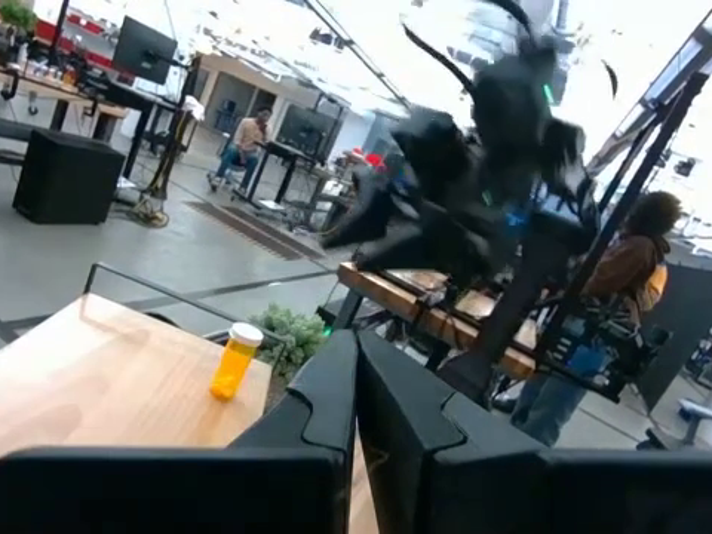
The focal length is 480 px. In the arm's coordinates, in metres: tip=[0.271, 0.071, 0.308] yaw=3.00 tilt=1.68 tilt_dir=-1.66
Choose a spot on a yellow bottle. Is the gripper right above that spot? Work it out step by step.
Yellow bottle: pixel (245, 341)
Going straight down, the gripper lands: below the image
Gap right in the image ≈ -0.026 m
Gap up in the image ≈ 0.264 m
Image right, in the arm's axes = (cos(yaw), sin(yaw)) = (cos(3.00), sin(3.00)) = (-0.990, 0.141)
Image up, in the arm's axes = (-sin(yaw), cos(yaw)) = (-0.141, -0.990)
Move = gap right × image right + gap up × image up = -0.026 × (-0.990, 0.141) + 0.264 × (-0.141, -0.990) = (-0.011, -0.265) m
Target = tip + move = (0.271, 0.071) + (-0.011, -0.265) = (0.260, -0.194) m
Length of the move = √((-0.011)² + (-0.265)²) = 0.265 m
Lined up (within 0.02 m)? 0.265 ≥ 0.02, so no
